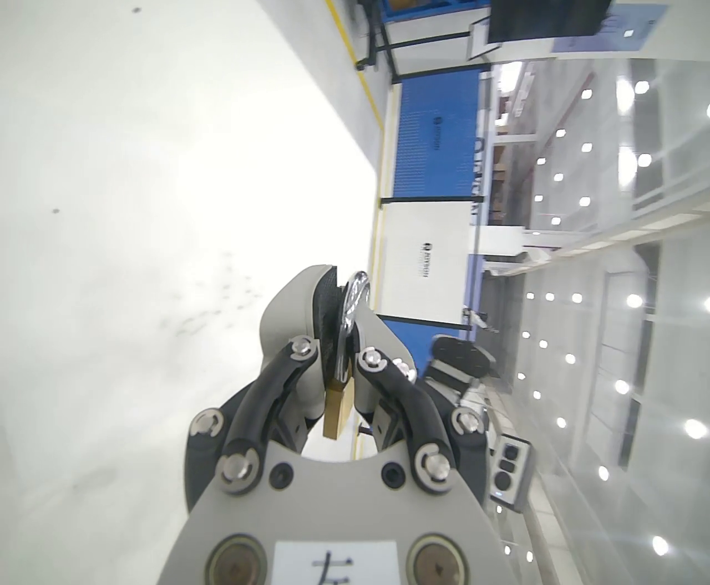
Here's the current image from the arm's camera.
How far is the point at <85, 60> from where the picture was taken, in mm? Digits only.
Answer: 125
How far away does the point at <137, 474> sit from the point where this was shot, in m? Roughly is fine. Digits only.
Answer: 0.19
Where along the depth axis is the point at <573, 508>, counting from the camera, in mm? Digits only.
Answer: 3876
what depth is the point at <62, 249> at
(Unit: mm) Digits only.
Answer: 133
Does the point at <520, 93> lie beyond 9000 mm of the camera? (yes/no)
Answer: No
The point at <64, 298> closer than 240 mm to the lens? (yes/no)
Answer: Yes
